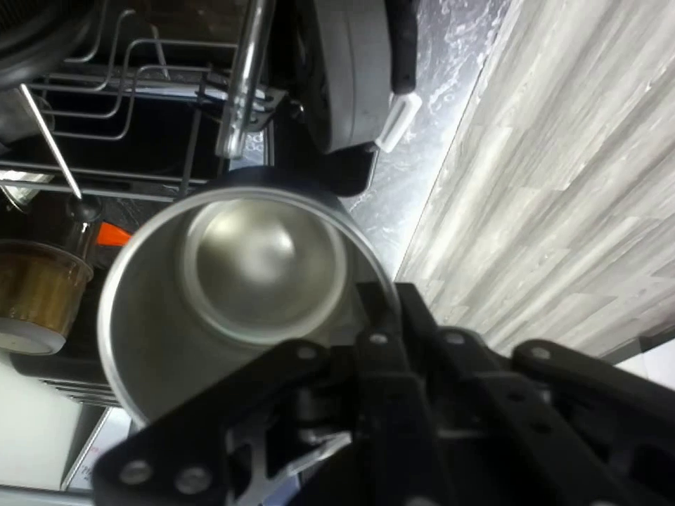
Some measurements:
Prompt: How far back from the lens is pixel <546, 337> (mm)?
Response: 3826 millimetres

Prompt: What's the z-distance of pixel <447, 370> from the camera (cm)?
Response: 11.9 centimetres

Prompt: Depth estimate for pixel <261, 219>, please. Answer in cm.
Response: 21.2 centimetres

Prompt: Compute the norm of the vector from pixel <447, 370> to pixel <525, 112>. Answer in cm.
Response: 190.9 centimetres

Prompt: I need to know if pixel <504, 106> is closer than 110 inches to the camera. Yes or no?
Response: Yes

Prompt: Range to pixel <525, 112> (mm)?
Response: 1849 millimetres

